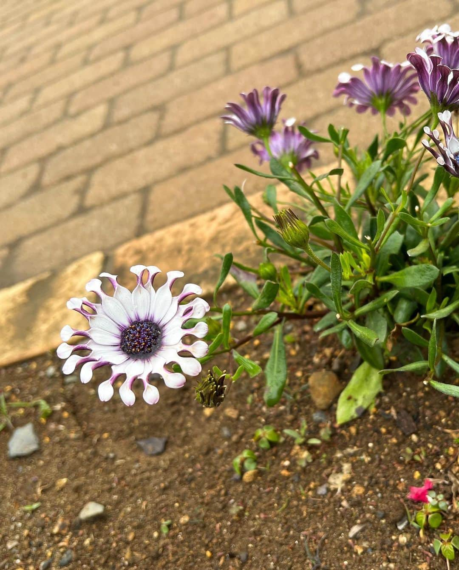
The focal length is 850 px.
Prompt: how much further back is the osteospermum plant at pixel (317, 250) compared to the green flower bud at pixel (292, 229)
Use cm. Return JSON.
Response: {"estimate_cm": 7.0}

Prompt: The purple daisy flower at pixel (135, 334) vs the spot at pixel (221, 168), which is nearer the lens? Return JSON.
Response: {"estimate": "purple daisy flower at pixel (135, 334)"}

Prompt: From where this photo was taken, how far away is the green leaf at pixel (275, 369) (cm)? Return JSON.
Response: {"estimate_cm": 36.1}

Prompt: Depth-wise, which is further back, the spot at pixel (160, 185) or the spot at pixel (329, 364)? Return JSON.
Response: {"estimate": "spot at pixel (160, 185)"}

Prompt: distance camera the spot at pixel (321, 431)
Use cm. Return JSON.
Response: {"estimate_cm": 37.5}

